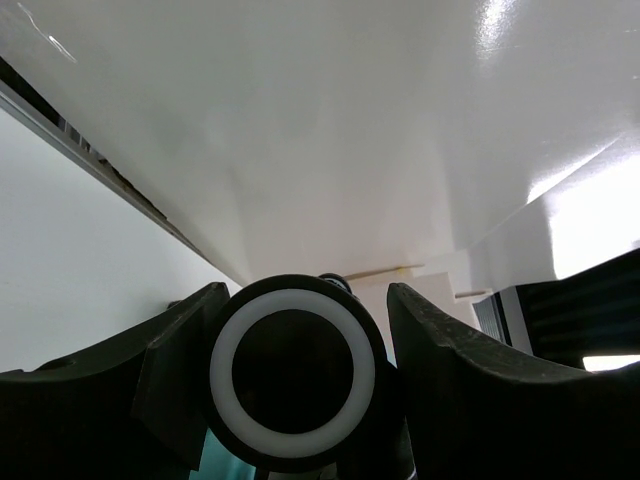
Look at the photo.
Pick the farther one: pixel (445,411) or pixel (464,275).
Pixel (464,275).
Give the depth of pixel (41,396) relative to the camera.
Approximately 5.0 cm.
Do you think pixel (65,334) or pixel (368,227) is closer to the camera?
Pixel (65,334).
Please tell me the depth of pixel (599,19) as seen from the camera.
Approximately 27.7 cm.
